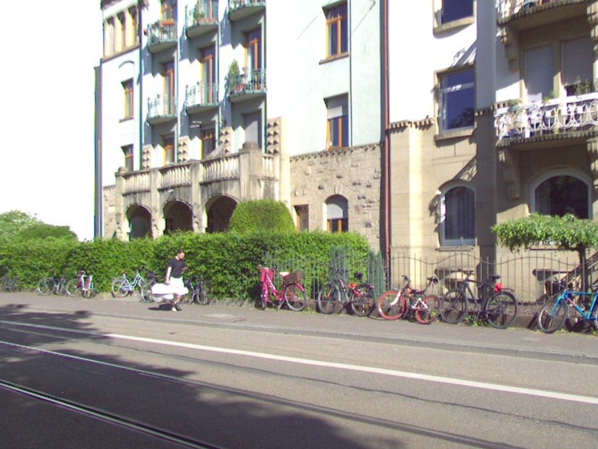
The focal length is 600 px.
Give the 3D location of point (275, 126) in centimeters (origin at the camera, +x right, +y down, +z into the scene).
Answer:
(-89, -375, 2425)

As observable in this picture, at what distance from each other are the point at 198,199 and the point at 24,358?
1581cm

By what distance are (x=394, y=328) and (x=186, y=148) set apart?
18797mm

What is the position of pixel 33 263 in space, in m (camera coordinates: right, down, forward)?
(-10.98, 1.58, 26.26)

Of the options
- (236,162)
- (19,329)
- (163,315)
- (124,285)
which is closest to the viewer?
(19,329)

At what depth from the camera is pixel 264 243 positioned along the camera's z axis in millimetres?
16348

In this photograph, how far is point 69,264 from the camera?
949 inches

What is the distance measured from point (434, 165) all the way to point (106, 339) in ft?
39.4

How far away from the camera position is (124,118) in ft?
112

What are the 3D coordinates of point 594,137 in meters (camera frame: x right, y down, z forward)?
(7.55, -2.17, 14.86)

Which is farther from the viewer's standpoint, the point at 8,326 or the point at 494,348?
the point at 8,326

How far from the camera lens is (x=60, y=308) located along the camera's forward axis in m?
20.0

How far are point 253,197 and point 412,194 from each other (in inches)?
246

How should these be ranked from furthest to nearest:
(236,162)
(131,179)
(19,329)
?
(131,179)
(236,162)
(19,329)

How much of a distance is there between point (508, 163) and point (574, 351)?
8850mm

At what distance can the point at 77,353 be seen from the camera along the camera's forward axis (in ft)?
32.5

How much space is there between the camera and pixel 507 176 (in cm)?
1679

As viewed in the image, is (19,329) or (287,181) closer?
(19,329)

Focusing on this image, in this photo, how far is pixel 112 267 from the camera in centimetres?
2252

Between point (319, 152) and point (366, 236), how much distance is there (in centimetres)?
391

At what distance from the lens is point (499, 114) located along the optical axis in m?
16.7

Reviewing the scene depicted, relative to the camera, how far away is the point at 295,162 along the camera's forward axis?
24.2 meters
